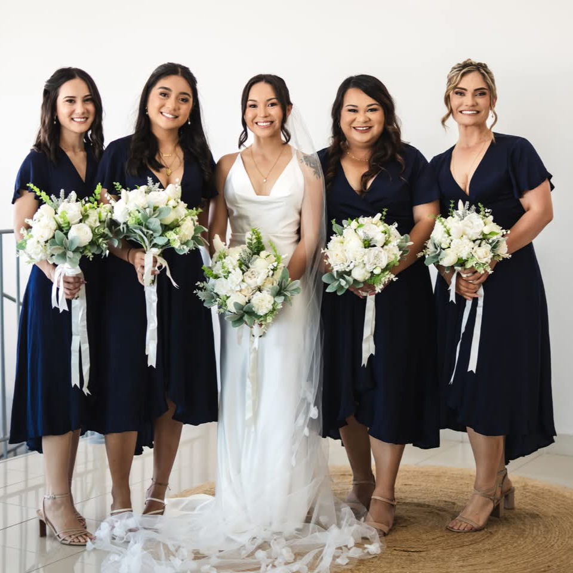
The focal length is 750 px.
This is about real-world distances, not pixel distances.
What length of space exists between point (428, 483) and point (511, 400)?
40.6 inches

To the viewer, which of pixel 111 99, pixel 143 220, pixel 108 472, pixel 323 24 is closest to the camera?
pixel 143 220

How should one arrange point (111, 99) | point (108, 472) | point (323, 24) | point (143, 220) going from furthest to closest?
1. point (111, 99)
2. point (323, 24)
3. point (108, 472)
4. point (143, 220)

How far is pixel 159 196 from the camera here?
2947mm

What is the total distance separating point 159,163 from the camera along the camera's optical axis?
10.7ft

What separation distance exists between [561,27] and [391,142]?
2.06m

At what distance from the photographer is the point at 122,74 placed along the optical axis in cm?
641

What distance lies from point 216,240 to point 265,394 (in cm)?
69

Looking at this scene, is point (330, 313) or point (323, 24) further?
point (323, 24)

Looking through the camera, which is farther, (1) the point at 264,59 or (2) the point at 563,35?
(1) the point at 264,59

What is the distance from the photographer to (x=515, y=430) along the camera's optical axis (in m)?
3.26

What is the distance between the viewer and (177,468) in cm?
450

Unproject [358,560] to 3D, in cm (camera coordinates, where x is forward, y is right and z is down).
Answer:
(298, 28, 108)

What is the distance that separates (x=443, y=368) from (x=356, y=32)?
289 cm

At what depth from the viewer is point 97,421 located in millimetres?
3219

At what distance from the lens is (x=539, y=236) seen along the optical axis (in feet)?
15.9

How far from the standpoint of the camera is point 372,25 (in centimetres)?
523

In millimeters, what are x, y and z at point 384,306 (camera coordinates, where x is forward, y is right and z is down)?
(3287, 425, 87)

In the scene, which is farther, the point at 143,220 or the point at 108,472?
the point at 108,472

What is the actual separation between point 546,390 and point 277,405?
3.99 feet

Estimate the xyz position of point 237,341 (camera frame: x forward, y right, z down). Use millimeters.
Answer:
(3266, -213, 236)

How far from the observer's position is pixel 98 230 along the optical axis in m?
2.98

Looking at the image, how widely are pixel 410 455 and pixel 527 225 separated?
203 cm
